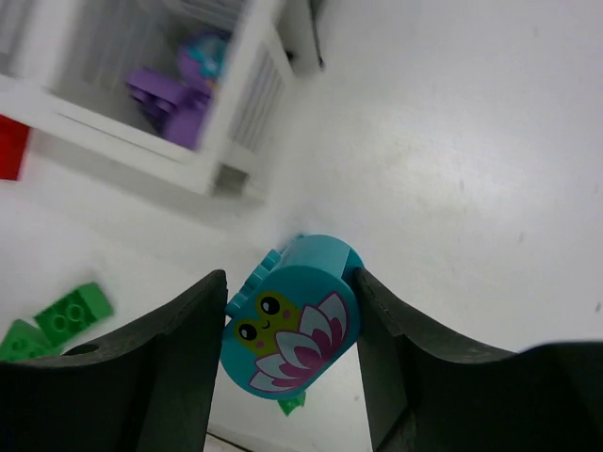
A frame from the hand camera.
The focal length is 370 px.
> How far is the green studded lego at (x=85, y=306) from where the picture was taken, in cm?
28.5
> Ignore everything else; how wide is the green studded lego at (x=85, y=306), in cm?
2.9
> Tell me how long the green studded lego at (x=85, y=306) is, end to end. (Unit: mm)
52
